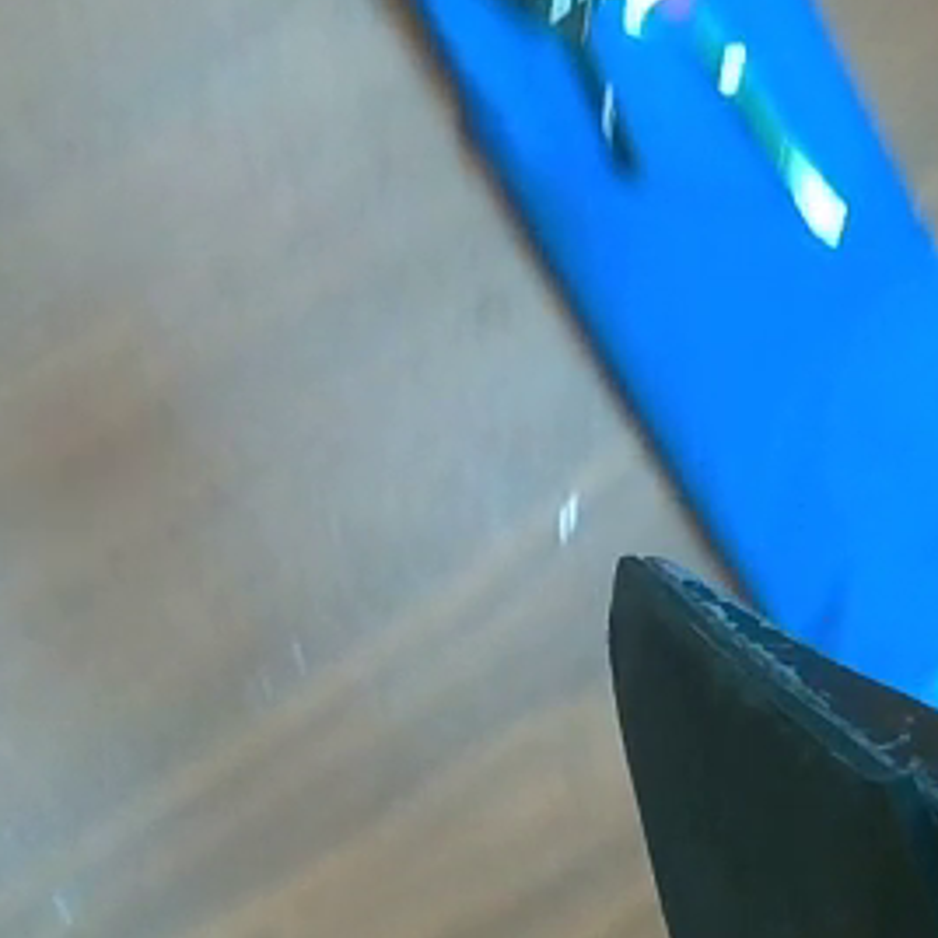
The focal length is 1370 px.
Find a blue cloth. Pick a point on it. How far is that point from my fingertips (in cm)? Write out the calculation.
Where the fingertips would meet: at (209, 580), depth ≈ 14.8 cm
Blue cloth: at (904, 502), depth ≈ 32.6 cm
Ahead = object depth - fingertip depth = 32.6 - 14.8 = 17.8 cm
Right of the fingertips ≈ 15.7 cm
Down from the fingertips ≈ 1.1 cm
Total distance = sqrt(ahead^2 + right^2 + down^2) = sqrt(17.8^2 + 15.7^2 + 1.1^2) = 23.8 cm
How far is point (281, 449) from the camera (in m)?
0.323
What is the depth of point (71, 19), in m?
0.311
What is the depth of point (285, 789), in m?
0.326
